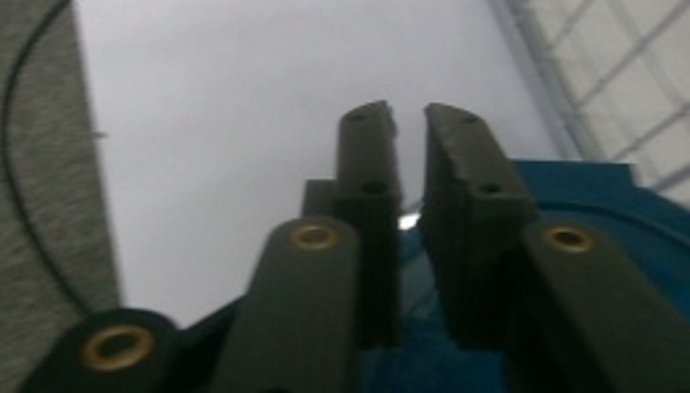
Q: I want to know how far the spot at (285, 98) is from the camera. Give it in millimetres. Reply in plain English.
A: The depth at the spot at (285, 98) is 224 mm.
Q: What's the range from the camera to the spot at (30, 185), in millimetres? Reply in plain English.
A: The camera is separated from the spot at (30, 185) by 859 mm.
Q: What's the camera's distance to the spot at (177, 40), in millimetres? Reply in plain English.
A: The estimated depth of the spot at (177, 40) from the camera is 227 mm.
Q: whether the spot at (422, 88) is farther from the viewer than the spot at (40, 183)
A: no
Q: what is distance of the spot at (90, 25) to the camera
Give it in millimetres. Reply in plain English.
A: Along the camera's viewing axis, the spot at (90, 25) is 225 mm out.
